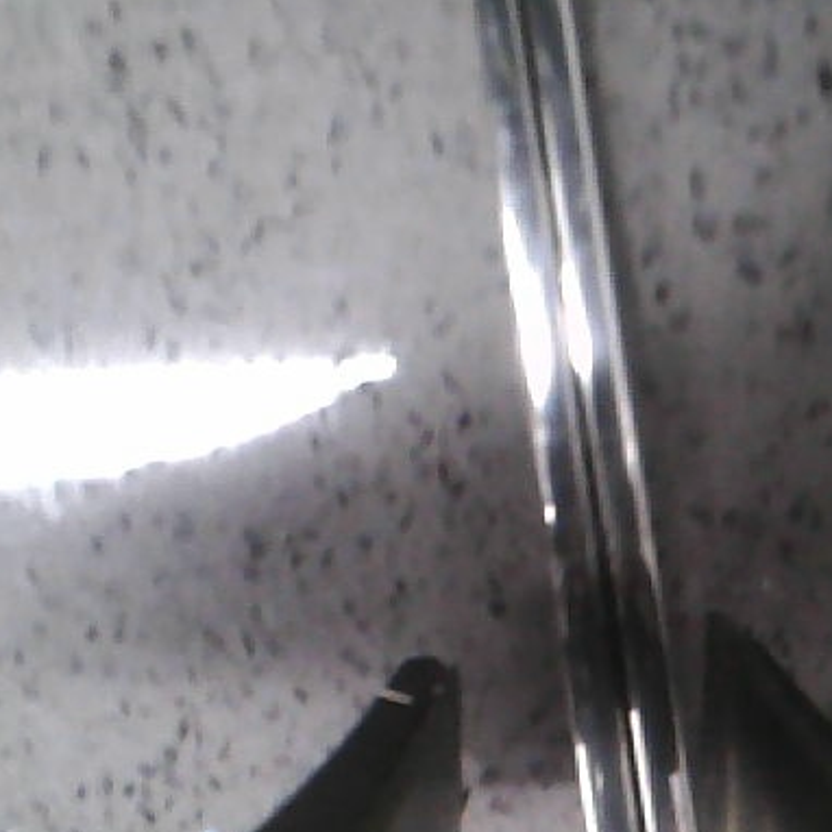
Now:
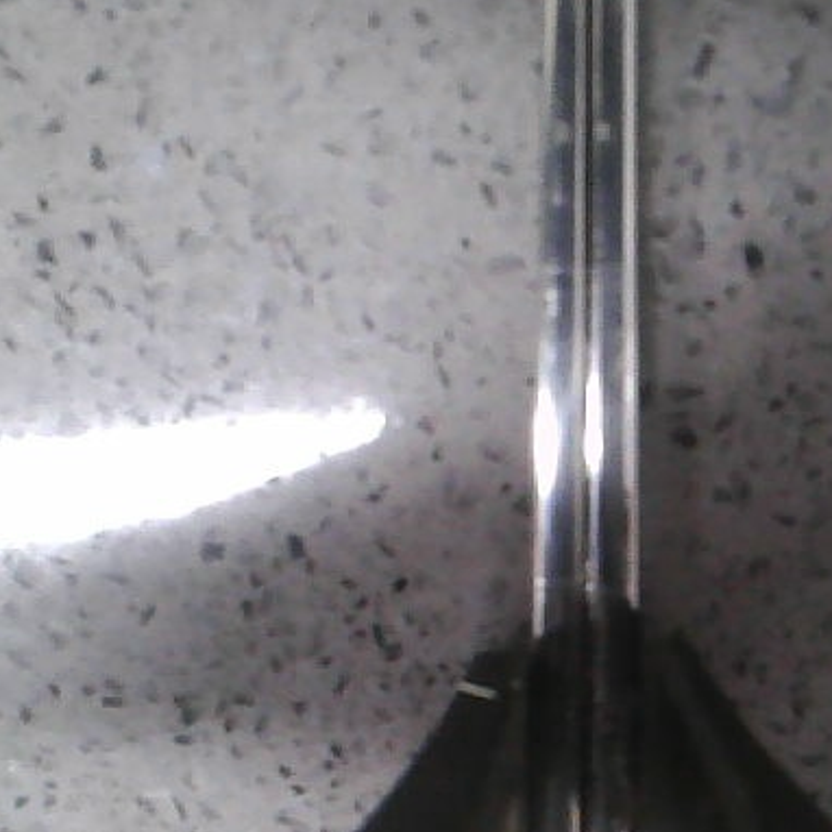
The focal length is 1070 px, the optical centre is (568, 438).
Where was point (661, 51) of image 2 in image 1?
out of view
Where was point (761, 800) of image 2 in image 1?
on the gripper
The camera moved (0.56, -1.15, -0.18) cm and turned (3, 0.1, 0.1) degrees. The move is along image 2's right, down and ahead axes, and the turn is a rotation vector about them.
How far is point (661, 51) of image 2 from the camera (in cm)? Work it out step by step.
Match in image 1: out of view, so can't triangulate
Estimated depth ≈ 10.9 cm
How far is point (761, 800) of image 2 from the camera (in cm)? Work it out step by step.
Match in image 1: it moves with the camera, so can't triangulate
Estimated depth ≈ 8.2 cm
